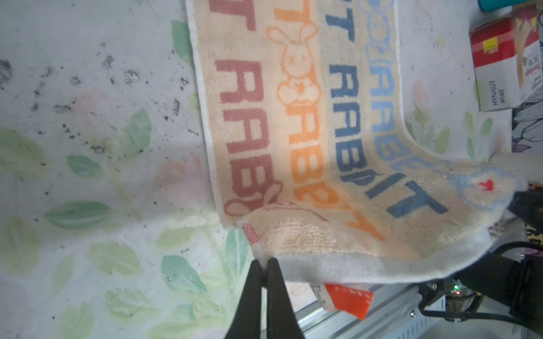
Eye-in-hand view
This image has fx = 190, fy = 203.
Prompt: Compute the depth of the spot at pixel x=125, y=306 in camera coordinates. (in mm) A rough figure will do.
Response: 151

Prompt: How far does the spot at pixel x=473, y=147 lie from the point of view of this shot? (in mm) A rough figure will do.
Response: 343

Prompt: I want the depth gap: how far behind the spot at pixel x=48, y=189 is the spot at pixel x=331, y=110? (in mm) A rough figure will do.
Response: 88

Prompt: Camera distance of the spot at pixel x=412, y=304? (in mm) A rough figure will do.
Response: 289

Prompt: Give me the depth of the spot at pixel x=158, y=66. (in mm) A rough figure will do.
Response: 151

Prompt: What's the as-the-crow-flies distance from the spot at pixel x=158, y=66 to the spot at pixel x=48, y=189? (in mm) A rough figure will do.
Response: 112

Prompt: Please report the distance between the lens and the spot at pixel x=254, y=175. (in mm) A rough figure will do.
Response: 186

